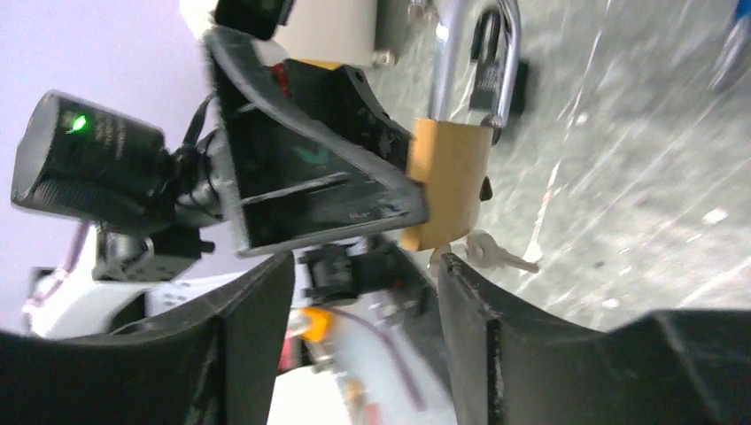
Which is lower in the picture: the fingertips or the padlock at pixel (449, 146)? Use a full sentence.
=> The fingertips are lower in the picture.
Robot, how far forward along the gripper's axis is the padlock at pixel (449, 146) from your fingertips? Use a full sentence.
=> For the fingertips to be even with the padlock at pixel (449, 146), the arm must advance 33 mm.
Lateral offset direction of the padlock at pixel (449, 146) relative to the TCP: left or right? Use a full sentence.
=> To grasp the padlock at pixel (449, 146), the jaws have to slide right.
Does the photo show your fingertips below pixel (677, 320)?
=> No.
